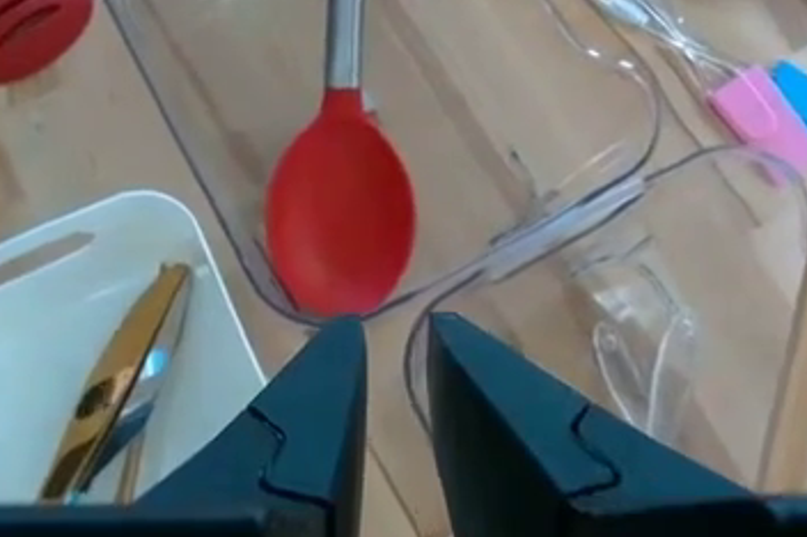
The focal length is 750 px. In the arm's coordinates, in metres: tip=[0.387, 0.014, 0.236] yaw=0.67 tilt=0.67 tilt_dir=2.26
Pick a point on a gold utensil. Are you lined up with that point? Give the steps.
Gold utensil: at (118, 388)
Where the gripper would land if lowered straight down: (368, 429)
Offset right in the image ~ -0.108 m
Offset up in the image ~ 0.015 m
Image right, in the arm's axes = (cos(yaw), sin(yaw)) = (cos(0.67), sin(0.67)) = (0.784, 0.621)
Image up, in the arm's axes = (-sin(yaw), cos(yaw)) = (-0.621, 0.784)
Move = offset right * image right + offset up * image up = -0.108 * (0.784, 0.621) + 0.015 * (-0.621, 0.784) = (-0.094, -0.055) m
Goal = tip + move = (0.387, 0.014) + (-0.094, -0.055) = (0.293, -0.041) m
Distance to move = sqrt((-0.094)**2 + (-0.055)**2) = 0.109 m
Lined up (within 0.02 m)? 0.109 >= 0.02, so no
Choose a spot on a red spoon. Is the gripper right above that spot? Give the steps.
Red spoon: at (340, 209)
Where the gripper would land if lowered straight down: (368, 429)
Offset right in the image ~ -0.014 m
Offset up in the image ~ 0.100 m
Image right, in the arm's axes = (cos(yaw), sin(yaw)) = (cos(0.67), sin(0.67)) = (0.784, 0.621)
Image up, in the arm's axes = (-sin(yaw), cos(yaw)) = (-0.621, 0.784)
Move = offset right * image right + offset up * image up = -0.014 * (0.784, 0.621) + 0.100 * (-0.621, 0.784) = (-0.073, 0.070) m
Goal = tip + move = (0.387, 0.014) + (-0.073, 0.070) = (0.314, 0.084) m
Distance to move = sqrt((-0.073)**2 + 0.070**2) = 0.101 m
Lined up (within 0.02 m)? 0.101 >= 0.02, so no
